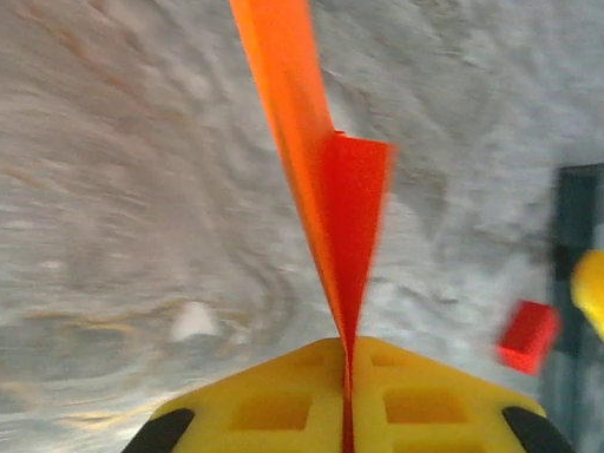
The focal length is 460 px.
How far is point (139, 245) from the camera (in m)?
0.189
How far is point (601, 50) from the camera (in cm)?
56.0
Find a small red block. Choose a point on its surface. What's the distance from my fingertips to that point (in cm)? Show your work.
Where the fingertips would meet: pixel (346, 362), depth ≈ 9.3 cm
Small red block: pixel (526, 341), depth ≈ 41.1 cm
Forward = object depth - fingertip depth = 41.1 - 9.3 = 31.8 cm
Right of the fingertips ≈ 16.6 cm
Down from the fingertips ≈ 10.2 cm
Straight-line distance = √(forward² + right² + down²) = √(31.8² + 16.6² + 10.2²) = 37.3 cm
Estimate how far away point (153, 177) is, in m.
0.191
